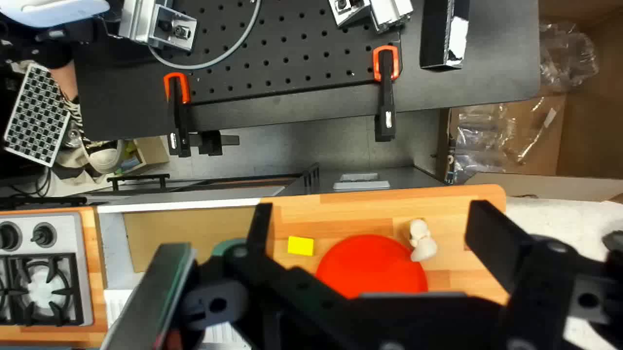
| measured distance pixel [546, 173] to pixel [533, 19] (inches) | 31.1 |
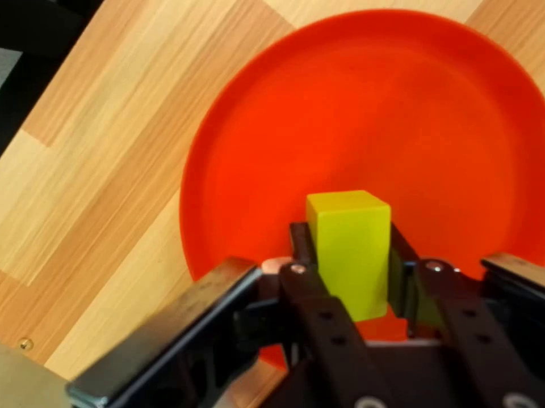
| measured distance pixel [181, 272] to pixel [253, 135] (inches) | 3.3 |
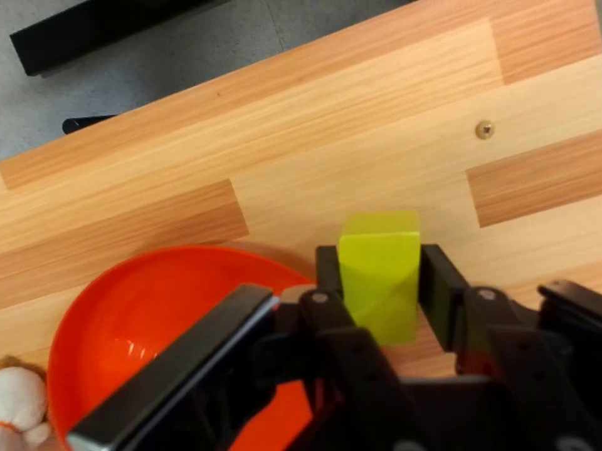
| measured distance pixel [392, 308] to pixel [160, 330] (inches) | 5.9 |
